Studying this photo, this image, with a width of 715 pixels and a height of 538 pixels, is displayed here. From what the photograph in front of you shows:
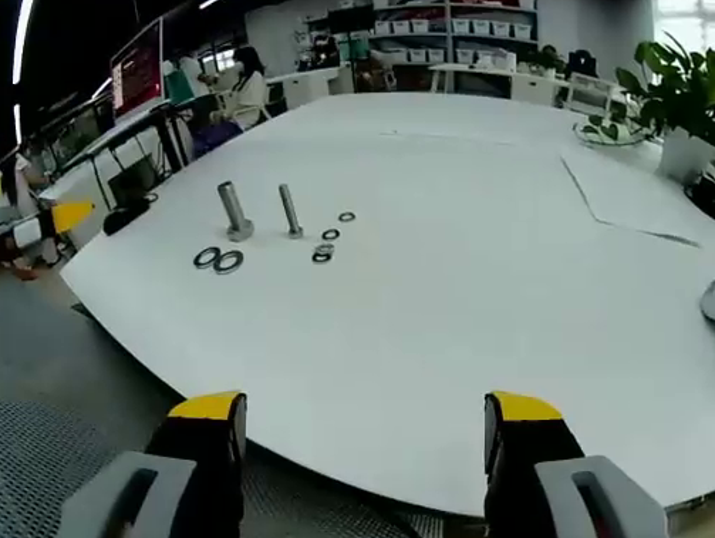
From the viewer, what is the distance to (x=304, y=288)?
0.856ft

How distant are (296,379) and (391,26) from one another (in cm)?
583.1

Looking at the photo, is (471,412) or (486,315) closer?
(471,412)

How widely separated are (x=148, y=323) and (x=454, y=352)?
28.1cm

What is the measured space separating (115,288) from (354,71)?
4117 millimetres

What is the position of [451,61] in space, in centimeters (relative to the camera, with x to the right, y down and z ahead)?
(159.0, -344.1, 398.4)

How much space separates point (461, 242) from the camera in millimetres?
284

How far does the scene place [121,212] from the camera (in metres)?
0.439

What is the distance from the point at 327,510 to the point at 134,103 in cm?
99.0

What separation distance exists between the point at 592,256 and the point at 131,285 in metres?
0.531

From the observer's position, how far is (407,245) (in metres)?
0.290

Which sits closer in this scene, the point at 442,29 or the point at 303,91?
the point at 303,91

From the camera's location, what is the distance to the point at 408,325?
218mm

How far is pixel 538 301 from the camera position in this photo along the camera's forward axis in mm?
217

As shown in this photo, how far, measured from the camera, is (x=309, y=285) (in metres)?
0.263

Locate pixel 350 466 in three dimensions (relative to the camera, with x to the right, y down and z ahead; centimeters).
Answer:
(-0.3, 11.3, 14.6)

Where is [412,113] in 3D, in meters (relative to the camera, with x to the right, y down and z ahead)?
(0.150, -0.415, 0.719)

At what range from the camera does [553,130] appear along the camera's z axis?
57.5 cm

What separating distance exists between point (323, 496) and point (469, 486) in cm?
8.3

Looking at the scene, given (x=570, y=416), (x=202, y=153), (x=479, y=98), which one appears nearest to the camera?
(x=570, y=416)

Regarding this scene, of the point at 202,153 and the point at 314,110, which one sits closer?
the point at 314,110

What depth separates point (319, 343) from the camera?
215 mm

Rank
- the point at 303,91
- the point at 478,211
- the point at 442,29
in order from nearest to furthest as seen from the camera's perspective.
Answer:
1. the point at 478,211
2. the point at 303,91
3. the point at 442,29
